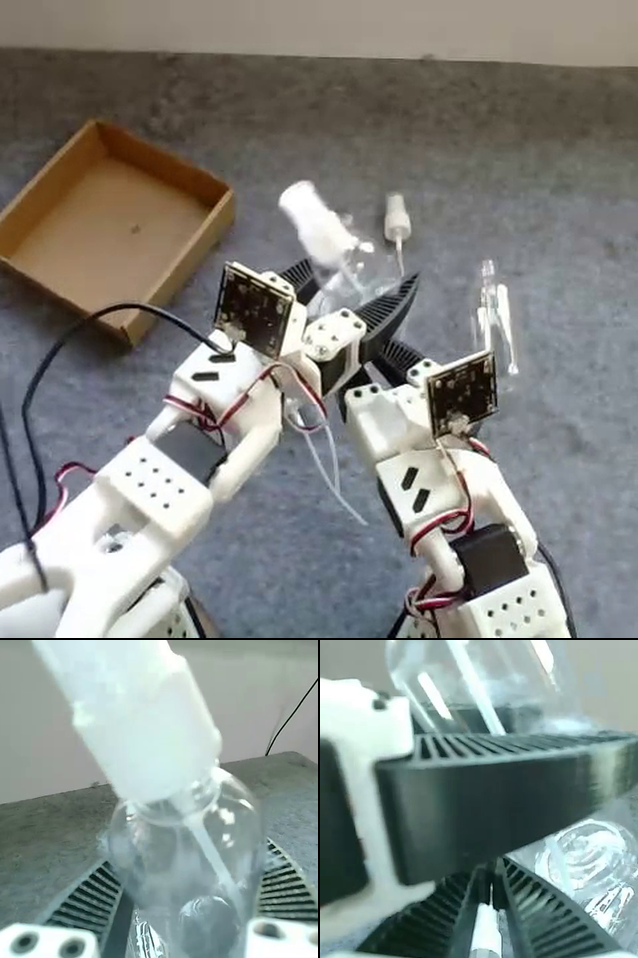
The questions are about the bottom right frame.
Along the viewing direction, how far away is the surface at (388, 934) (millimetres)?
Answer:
86
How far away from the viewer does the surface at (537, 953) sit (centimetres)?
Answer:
7.9
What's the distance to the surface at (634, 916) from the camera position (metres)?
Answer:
0.224
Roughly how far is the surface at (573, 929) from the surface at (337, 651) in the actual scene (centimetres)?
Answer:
65.6
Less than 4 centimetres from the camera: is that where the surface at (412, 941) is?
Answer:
no
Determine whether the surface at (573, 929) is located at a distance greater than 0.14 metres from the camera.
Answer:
no
